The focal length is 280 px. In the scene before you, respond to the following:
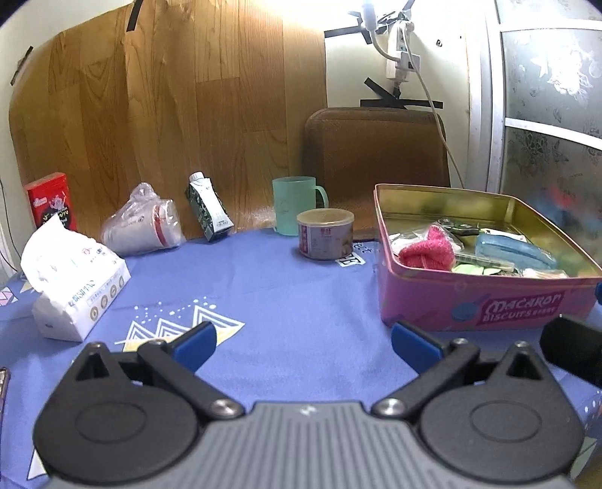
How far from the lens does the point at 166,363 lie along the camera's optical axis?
8.0 centimetres

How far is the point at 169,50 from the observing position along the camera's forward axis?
0.380 meters

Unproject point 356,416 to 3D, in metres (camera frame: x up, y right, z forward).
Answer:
(-0.036, 0.011, 0.056)

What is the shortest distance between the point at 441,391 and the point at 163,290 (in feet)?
1.143

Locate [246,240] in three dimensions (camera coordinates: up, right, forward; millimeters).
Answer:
(31, -107, 479)

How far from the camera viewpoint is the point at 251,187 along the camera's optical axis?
1.823 feet

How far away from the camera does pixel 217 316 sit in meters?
0.284

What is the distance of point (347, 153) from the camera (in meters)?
0.535

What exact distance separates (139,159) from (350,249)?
17.61 inches

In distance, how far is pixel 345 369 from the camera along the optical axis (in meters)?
0.215

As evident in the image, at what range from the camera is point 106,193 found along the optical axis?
1.561 ft

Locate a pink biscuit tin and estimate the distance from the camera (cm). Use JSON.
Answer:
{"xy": [485, 301], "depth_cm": 22.1}

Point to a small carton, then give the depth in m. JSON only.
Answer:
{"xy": [209, 210], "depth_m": 0.472}

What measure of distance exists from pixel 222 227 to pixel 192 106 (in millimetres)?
250

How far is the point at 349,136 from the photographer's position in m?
0.524

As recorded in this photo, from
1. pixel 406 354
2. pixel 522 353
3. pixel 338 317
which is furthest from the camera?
pixel 338 317

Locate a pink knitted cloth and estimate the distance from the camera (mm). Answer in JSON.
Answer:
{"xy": [425, 254], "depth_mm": 290}

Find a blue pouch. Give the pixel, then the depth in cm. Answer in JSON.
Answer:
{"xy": [511, 252], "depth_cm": 32.3}

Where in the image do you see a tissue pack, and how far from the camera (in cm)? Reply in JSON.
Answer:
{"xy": [71, 289], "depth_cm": 23.1}

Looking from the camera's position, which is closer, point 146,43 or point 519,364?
point 519,364

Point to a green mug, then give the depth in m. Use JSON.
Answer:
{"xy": [295, 205], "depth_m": 0.474}

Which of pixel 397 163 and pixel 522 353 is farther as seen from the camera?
pixel 397 163

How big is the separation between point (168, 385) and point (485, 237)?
1.383 ft
